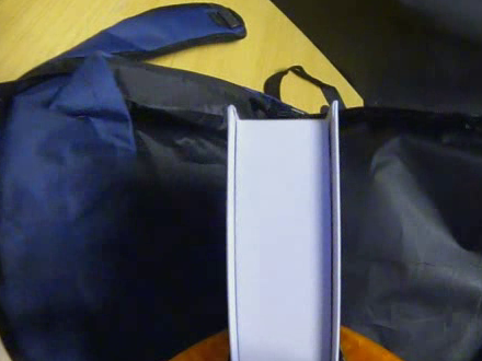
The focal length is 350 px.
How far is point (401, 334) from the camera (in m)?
0.154
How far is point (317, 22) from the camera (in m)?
0.469
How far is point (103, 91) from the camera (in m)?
0.175
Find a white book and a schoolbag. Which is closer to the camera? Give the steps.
White book: at (284, 281), depth ≈ 11.1 cm
Schoolbag: at (98, 248), depth ≈ 16.6 cm
Depths: 11.1 < 16.6
Closer to the camera: white book
